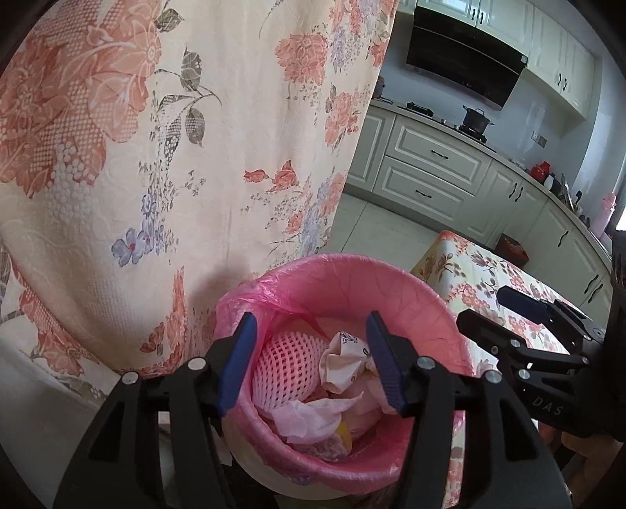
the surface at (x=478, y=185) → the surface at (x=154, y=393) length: 188.9 centimetres
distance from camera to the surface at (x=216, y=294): 27.8 centimetres
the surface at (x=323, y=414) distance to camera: 20.6 centimetres
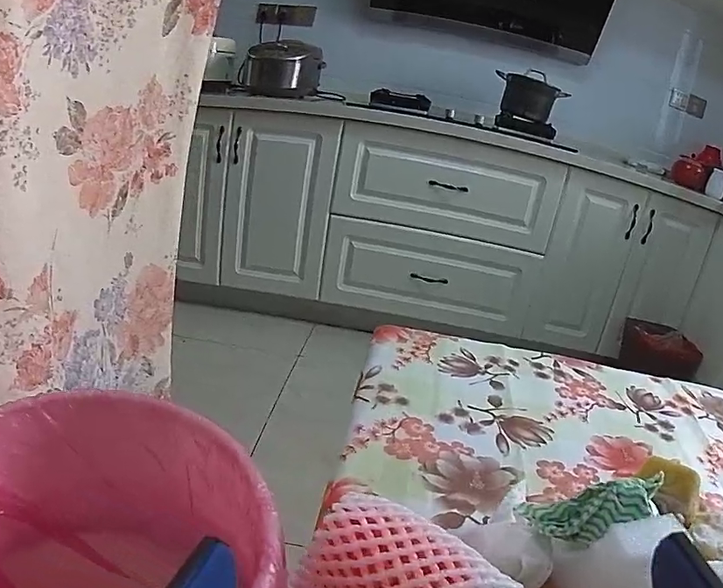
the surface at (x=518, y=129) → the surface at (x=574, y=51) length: 53.7 centimetres
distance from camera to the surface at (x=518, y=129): 185.1 centimetres
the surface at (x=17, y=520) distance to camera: 30.2 centimetres
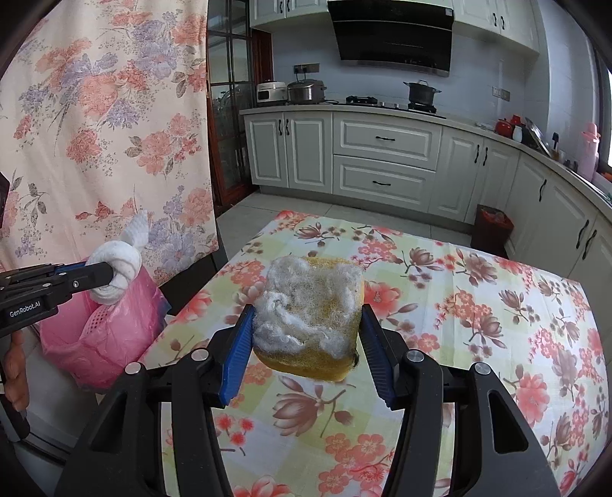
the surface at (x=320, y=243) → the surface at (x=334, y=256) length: 4.5 centimetres
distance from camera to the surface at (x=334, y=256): 40.4 centimetres
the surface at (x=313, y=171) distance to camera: 174.5 centimetres
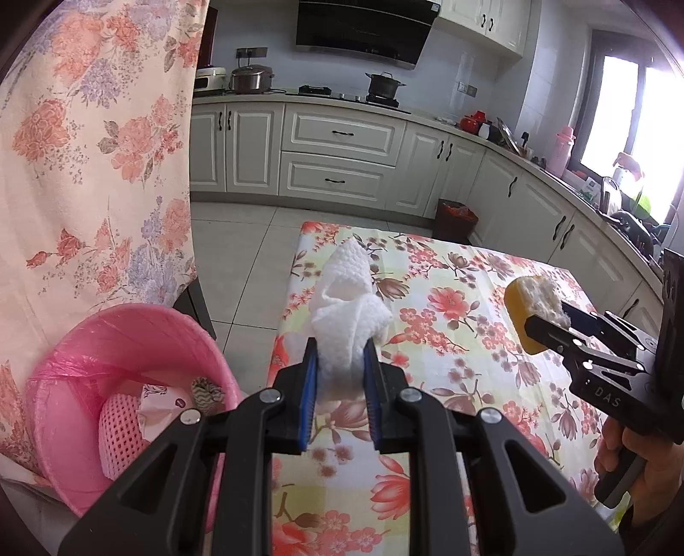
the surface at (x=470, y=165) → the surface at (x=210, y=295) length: 176.3 centimetres
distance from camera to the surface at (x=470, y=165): 152.1 centimetres
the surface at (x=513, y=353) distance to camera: 34.1 centimetres
